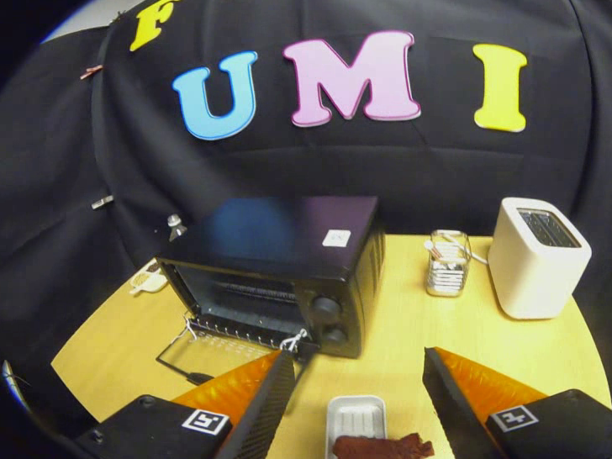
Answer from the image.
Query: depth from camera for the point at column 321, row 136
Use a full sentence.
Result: The camera is separated from the point at column 321, row 136 by 744 mm.
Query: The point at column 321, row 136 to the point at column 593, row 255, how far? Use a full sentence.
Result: The distance separating the point at column 321, row 136 and the point at column 593, row 255 is roughly 964 mm.
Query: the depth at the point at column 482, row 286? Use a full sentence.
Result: From the viewpoint of this photo, the point at column 482, row 286 is 426 mm away.
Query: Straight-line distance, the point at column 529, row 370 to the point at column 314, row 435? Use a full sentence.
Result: The point at column 529, row 370 and the point at column 314, row 435 sit about 318 mm from each other.
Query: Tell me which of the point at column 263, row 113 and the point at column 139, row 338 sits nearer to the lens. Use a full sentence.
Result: Comparing the point at column 263, row 113 and the point at column 139, row 338, the smaller distance from the camera belongs to the point at column 139, row 338.
